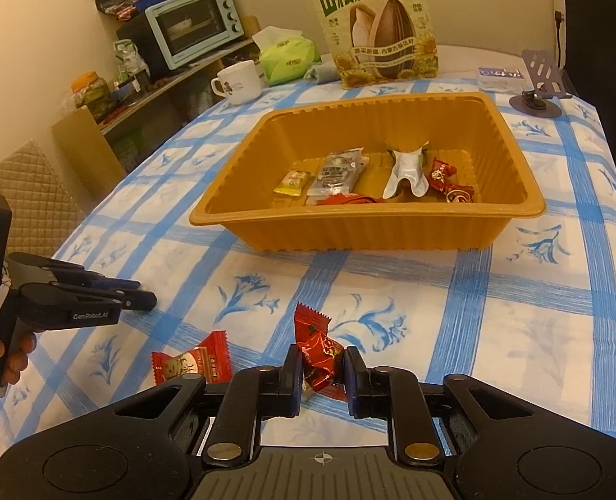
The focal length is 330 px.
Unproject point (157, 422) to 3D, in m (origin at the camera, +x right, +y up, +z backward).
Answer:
(-0.033, -0.037, -0.062)

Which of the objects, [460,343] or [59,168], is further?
[59,168]

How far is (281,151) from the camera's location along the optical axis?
1.327 feet

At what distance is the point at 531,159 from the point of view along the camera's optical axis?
0.316m

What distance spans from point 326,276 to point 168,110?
1.531m

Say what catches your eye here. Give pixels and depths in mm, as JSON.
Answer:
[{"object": "sunflower seed bag", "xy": [378, 29], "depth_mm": 488}, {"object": "white mug", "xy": [236, 81], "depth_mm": 637}, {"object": "phone stand", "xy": [540, 88], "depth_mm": 351}, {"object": "red packet", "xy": [193, 363], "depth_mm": 214}, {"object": "red-wrapped candy", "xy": [319, 352], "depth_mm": 130}, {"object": "toaster oven", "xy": [193, 25], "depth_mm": 1126}]

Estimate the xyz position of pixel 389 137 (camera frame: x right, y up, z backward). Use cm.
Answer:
(9.4, 13.3, -37.1)

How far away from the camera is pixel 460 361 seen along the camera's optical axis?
0.638ft

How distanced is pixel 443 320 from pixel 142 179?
0.548 metres

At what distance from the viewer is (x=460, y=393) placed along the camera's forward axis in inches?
2.88

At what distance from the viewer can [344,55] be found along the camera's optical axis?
20.90 inches

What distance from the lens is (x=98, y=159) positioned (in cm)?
96.3

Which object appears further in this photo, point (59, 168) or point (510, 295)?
point (59, 168)

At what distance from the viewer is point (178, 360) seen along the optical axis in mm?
218

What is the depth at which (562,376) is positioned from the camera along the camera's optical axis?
0.161 m

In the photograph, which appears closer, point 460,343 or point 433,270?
point 460,343

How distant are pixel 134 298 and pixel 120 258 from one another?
14.5 cm

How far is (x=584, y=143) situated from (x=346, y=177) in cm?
32.8
